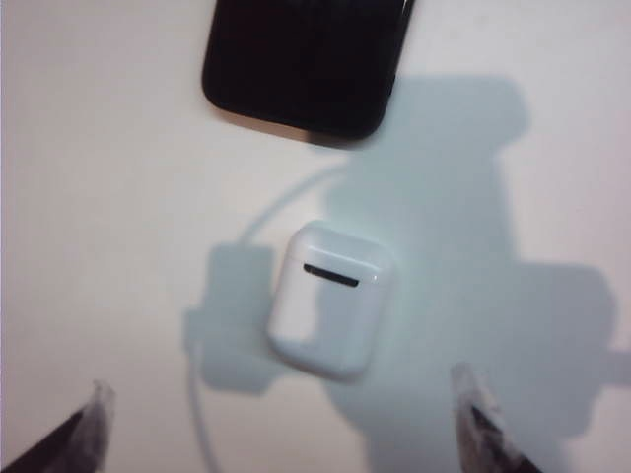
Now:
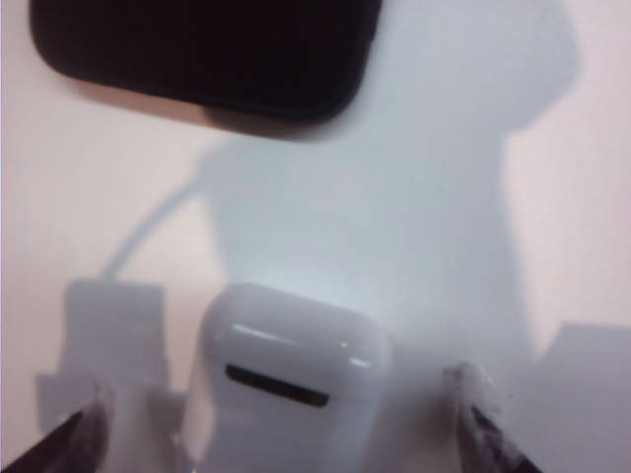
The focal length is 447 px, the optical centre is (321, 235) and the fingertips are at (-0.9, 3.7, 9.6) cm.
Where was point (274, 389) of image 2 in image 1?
[328, 278]
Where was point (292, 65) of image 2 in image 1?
[348, 106]
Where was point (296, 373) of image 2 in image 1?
[340, 269]
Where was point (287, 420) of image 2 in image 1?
[334, 295]
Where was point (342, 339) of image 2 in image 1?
[366, 253]
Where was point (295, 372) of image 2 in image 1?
[340, 269]
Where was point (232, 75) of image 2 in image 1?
[316, 111]
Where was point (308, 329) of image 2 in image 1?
[348, 248]
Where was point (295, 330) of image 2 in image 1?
[341, 248]
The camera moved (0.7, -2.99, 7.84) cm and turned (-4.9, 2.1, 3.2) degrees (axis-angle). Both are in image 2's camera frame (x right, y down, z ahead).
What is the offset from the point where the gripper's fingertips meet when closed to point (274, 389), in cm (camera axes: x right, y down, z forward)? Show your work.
Same point in image 1: (328, 278)
Lens distortion: small
Corrected for the turn = (328, 278) rotated by (4.9, -2.1, -3.2) degrees = (313, 240)
Shift in y = 240 - 389 = -149 px
Pixels from centre = 240 - 235 = 5 px
Depth = (focal length * move down - pixels from centre * move ahead) / shift = (447 * (-2.99) - 5 * 7.84) / (-149) = (-1336.53 - 39.2) / (-149) = -1375.73 / (-149) = 9.2 cm
Right of the camera = (x - centre x) * depth / focal length = (274 - 321) * 9.2 / 447 = -1.0 cm
Down from the camera = (y - centre y) * depth / focal length = (389 - 235) * 9.2 / 447 = 3.2 cm
From the fingertips = (right, down, depth) - fingertips = (-1.0, 3.2, 9.2) - (-0.9, 3.7, 9.6) = (-0.1, -0.5, -0.4) cm
Is that point where the fingertips would close? yes
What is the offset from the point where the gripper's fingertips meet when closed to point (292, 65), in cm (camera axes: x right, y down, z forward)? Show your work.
Same point in image 1: (348, 106)
Lens distortion: small
Corrected for the turn = (348, 106) rotated by (4.9, -2.1, -3.2) degrees = (324, 63)
Shift in x = 324 - 292 = 32 px
Pixels from centre = 324 - 321 = 3 px
Depth = (focal length * move right - pixels from centre * move ahead) / shift = (447 * 0.7 - 3 * 7.84) / 32 = (312.9 - 23.52) / 32 = 289.38 / 32 = 9.0 cm
Right of the camera = (x - centre x) * depth / focal length = (292 - 321) * 9.0 / 447 = -0.6 cm
Down from the camera = (y - centre y) * depth / focal length = (65 - 235) * 9.0 / 447 = -3.4 cm
From the fingertips = (right, down, depth) - fingertips = (-0.6, -3.4, 9.0) - (-0.9, 3.7, 9.6) = (0.3, -7.1, -0.6) cm
Is that point where the fingertips would close? no
